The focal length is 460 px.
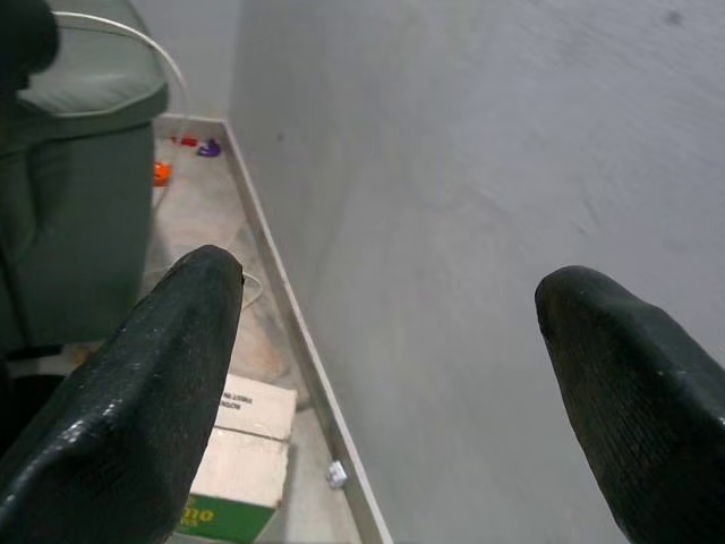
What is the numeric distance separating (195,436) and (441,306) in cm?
51.4

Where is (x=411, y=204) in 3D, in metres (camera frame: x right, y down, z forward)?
(0.068, -0.085, 0.616)

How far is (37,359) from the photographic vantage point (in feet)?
2.82

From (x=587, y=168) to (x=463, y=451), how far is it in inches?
13.76

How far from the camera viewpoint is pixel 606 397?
0.07m

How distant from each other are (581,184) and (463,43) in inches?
9.01

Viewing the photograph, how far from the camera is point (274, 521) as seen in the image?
2.522 feet

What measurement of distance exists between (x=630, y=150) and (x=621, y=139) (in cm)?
1.2

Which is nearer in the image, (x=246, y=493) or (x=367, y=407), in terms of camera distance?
(x=246, y=493)

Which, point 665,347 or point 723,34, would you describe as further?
point 723,34

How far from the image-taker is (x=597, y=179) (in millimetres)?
384

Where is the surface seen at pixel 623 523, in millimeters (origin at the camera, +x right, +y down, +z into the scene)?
(41, 40, 71)

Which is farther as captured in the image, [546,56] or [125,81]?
[125,81]

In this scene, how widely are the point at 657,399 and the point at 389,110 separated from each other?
64.0cm

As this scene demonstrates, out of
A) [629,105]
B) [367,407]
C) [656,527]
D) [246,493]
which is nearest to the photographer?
[656,527]

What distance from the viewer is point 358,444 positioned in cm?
79.6

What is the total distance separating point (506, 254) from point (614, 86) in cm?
17.8

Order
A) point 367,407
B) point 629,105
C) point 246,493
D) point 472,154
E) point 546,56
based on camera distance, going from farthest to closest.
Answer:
point 367,407 → point 246,493 → point 472,154 → point 546,56 → point 629,105

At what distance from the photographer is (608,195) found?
376 mm

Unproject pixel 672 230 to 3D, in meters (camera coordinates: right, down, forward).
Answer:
(0.229, -0.027, 0.335)

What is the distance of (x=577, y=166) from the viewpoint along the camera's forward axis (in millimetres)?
399

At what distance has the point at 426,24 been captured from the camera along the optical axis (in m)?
0.57

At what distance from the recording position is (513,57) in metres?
0.45
